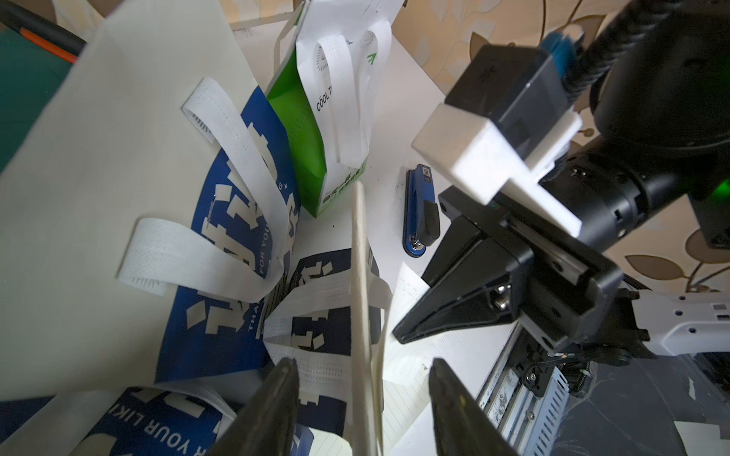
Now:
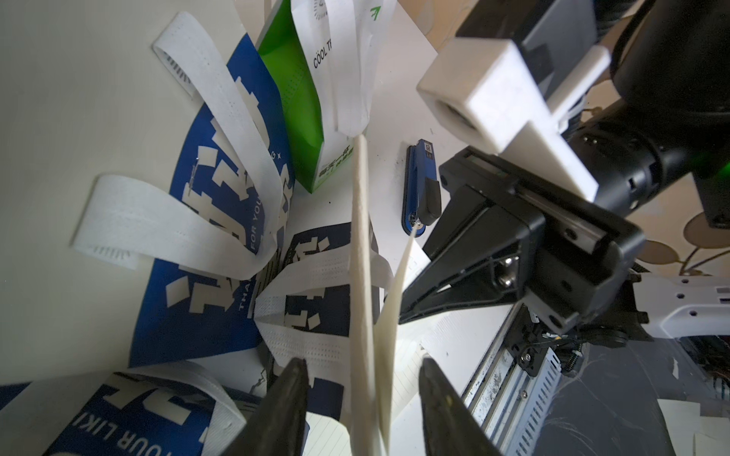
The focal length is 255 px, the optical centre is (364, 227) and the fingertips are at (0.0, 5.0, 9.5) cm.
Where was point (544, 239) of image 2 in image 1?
[533, 269]
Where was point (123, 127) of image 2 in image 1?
[157, 176]
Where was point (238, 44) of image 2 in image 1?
[251, 95]
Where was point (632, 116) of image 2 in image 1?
[614, 150]
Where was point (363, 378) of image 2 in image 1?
[360, 389]
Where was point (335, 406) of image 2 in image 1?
[338, 421]
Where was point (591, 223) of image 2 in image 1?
[575, 258]
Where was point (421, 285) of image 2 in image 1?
[422, 310]
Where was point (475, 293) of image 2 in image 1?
[473, 315]
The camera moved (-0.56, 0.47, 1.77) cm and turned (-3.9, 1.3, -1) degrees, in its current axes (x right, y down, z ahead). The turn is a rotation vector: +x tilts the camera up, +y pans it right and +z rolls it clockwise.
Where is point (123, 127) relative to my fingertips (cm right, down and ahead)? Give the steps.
Same point in image 1: (157, 176)
Lens distortion: small, but non-square pixels can throw off triangulation
Depth by eye ≈ 10.7 cm
Right of the camera ≈ -10.2 cm
Down from the camera ≈ -3.9 cm
Offset = (right, down, depth) - fingertips = (-10.2, -3.9, 10.7) - (0.0, 5.0, 9.5) = (-10.2, -8.9, 1.2) cm
Would the fingertips close on that exact spot? no
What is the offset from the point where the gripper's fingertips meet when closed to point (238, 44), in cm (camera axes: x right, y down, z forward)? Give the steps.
Same point in image 1: (251, 95)
Lens distortion: small
Without the rotation = (251, 95) rotated by (3.9, -1.3, 1) degrees = (242, 68)
Shift in y = 68 - 44 = 24 px
Pixels from centre = 68 - 227 = -159 px
Depth = (focal length × move down - pixels from centre × move ahead) / shift = (255 × 0.47 - (-159) × 1.77) / 24 = (119.85 - (-281.43)) / 24 = 401.28 / 24 = 16.7 cm
Right of the camera ≈ -8.2 cm
Down from the camera ≈ -11.3 cm
Offset = (right, down, depth) - fingertips = (-8.2, -11.3, 16.7) - (0.0, 5.0, 9.5) = (-8.2, -16.3, 7.2) cm
Would the fingertips close on that exact spot? no
